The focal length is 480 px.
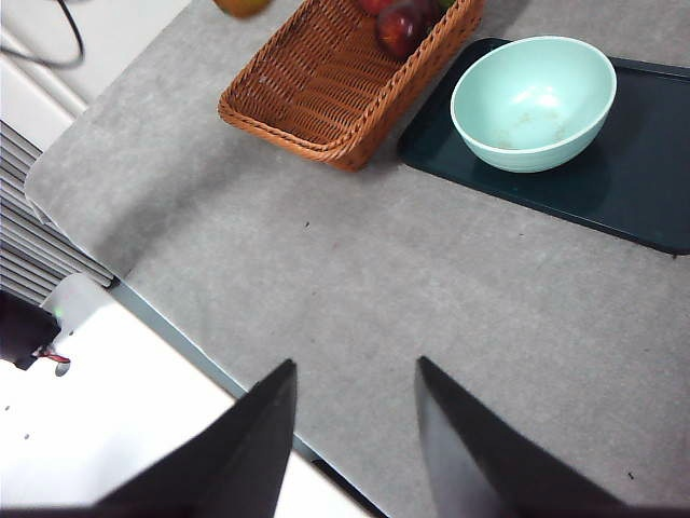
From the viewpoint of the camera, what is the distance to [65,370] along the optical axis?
1.599 feet

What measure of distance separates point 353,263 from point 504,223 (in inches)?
5.16

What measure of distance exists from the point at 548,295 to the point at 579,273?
0.090 ft

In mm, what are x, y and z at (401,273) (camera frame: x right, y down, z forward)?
(40, 14, 406)

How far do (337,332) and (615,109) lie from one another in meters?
0.298

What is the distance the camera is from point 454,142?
0.453m

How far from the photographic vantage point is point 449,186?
43.4 cm

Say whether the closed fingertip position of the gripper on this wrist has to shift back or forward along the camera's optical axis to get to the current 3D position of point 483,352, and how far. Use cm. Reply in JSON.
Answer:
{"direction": "forward", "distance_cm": 22.8}

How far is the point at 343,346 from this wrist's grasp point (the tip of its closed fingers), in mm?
273

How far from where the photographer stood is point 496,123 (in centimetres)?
42.7

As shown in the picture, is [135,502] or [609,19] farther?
[609,19]

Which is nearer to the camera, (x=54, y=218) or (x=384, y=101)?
(x=384, y=101)

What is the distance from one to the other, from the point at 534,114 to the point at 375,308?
218 millimetres

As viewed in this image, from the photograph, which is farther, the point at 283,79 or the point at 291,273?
the point at 283,79

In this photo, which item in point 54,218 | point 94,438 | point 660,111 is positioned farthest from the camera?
point 54,218

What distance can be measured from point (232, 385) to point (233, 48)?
1.565 ft

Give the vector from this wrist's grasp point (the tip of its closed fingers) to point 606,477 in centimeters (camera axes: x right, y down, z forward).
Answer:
(14.9, 10.1, 16.7)

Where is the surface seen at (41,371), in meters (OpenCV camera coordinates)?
(-0.319, 0.117, 0.499)

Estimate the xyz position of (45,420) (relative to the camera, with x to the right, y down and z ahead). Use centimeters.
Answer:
(-29.6, 15.7, 46.8)

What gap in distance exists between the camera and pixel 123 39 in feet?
4.422

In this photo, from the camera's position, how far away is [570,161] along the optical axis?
40.0cm

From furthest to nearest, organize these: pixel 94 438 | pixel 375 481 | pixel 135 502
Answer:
pixel 94 438 > pixel 375 481 > pixel 135 502

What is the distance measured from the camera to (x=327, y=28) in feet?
1.841

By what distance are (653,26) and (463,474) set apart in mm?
500

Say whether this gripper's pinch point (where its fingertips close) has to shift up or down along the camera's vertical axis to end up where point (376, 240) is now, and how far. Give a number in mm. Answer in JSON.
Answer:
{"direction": "up", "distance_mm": 45}

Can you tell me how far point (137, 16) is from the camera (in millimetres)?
1342

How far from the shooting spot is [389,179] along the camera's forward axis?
460 mm
